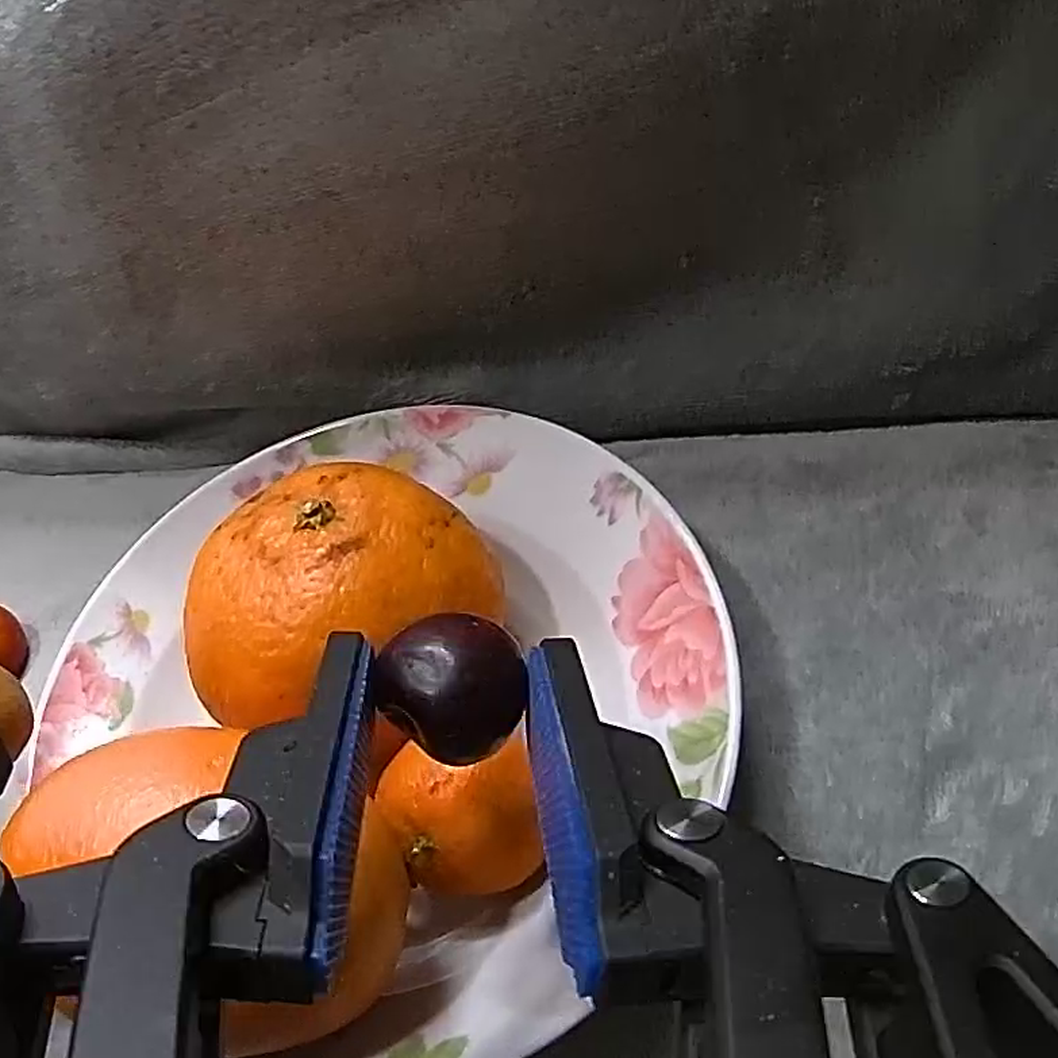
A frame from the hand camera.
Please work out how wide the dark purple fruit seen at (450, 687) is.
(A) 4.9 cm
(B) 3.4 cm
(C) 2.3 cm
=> C
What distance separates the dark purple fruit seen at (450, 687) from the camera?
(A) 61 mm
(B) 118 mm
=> B
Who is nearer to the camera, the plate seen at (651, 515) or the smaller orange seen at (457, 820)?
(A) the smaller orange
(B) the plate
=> A
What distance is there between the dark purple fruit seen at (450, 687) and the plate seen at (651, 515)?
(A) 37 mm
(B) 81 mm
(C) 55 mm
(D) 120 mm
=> B
